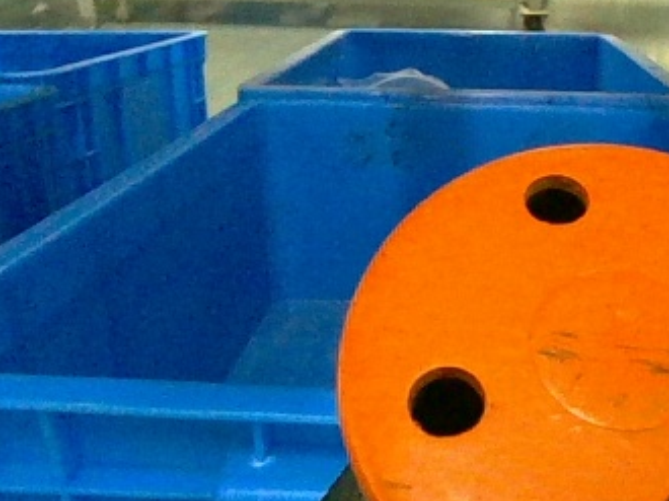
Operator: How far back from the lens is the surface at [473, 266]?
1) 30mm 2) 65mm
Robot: 2)
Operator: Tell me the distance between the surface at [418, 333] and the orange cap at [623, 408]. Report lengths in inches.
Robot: 0.7in
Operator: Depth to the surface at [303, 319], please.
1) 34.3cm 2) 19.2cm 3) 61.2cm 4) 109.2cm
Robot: 3)
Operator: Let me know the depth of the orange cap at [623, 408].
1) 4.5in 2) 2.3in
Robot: 2)
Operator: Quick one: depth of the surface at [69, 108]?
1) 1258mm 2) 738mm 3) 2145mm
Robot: 2)
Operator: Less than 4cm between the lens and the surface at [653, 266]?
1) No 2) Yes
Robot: 1)
